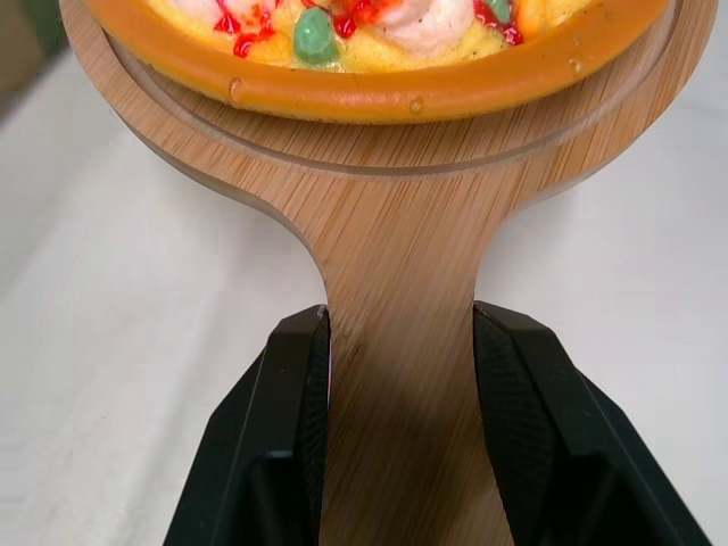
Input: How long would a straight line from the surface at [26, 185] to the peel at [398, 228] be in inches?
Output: 6.2 in
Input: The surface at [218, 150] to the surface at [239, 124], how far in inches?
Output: 0.3 in
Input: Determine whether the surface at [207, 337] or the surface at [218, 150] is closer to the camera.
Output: The surface at [218, 150]
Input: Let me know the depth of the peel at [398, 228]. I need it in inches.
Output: 3.9 in
